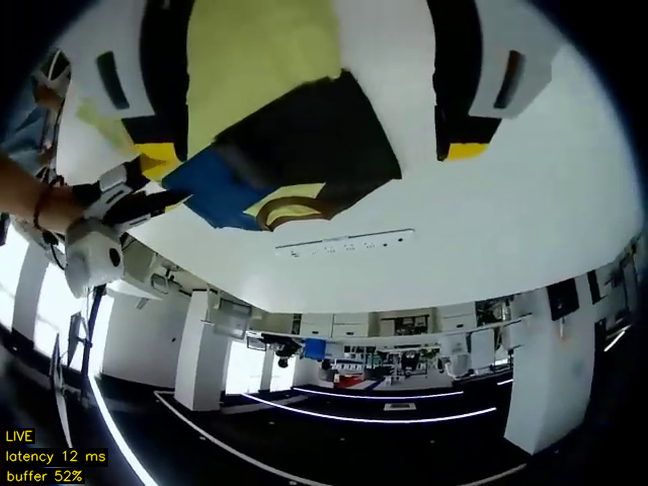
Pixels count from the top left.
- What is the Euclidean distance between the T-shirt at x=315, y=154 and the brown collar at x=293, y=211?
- 11.8 centimetres
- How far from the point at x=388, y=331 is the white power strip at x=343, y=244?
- 459.3 centimetres
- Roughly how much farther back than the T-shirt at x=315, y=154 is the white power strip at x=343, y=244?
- 18.2 centimetres
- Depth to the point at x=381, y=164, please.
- 24.1 centimetres
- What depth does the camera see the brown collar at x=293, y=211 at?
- 33.7 centimetres
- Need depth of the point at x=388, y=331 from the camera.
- 429.4 centimetres
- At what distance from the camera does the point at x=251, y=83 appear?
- 16.2 centimetres
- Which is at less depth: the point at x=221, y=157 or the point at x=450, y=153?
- The point at x=450, y=153
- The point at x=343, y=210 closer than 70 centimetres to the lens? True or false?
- True
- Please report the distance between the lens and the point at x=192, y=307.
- 381.4 centimetres
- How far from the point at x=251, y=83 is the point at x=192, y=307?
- 463.6 centimetres
